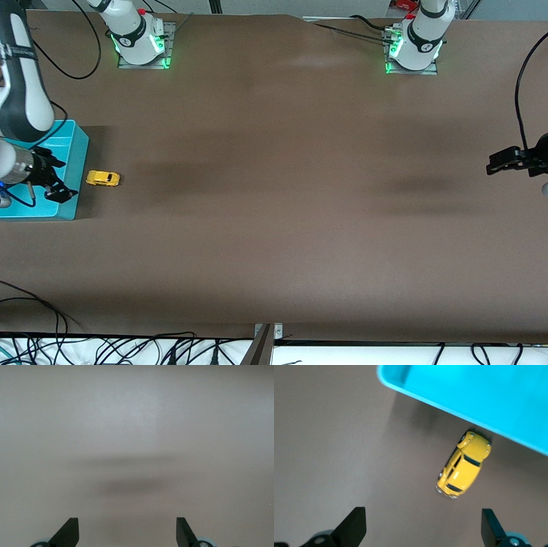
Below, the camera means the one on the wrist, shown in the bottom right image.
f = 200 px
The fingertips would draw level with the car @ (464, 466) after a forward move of 13 cm.
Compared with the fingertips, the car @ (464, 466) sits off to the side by 5 cm right.
